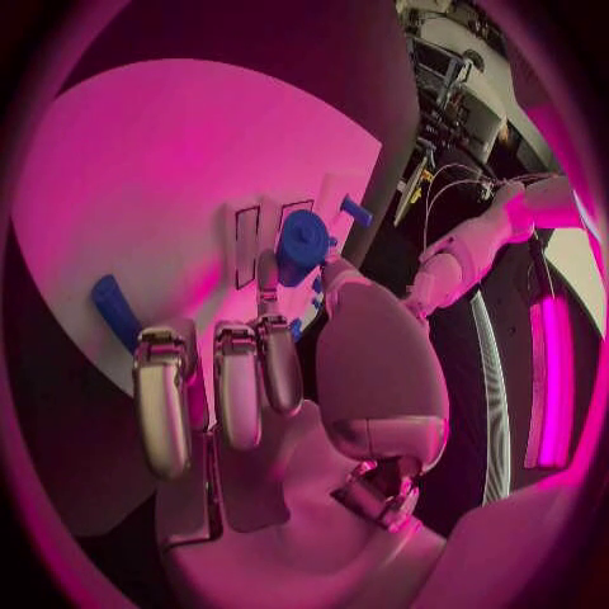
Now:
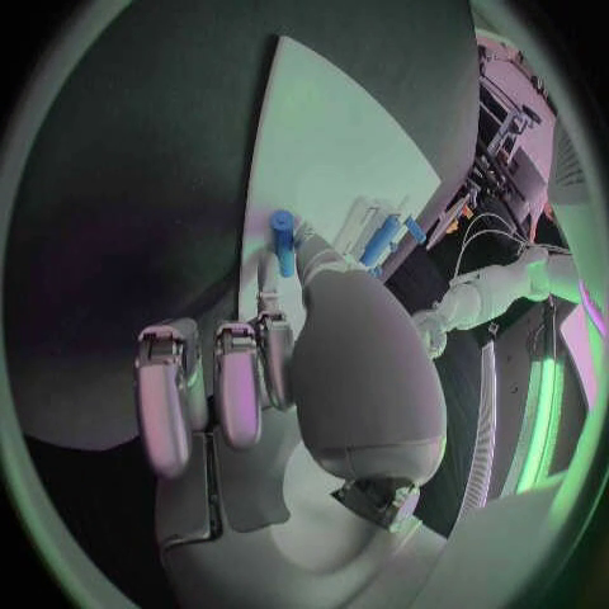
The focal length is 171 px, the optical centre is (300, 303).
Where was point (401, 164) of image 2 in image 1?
[288, 127]
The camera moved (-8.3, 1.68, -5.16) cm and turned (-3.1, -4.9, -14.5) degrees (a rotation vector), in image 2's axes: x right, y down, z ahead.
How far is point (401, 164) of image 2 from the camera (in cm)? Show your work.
In image 1: (288, 127)
Lens distortion: too large to triangulate
Estimated depth ≈ 14.2 cm
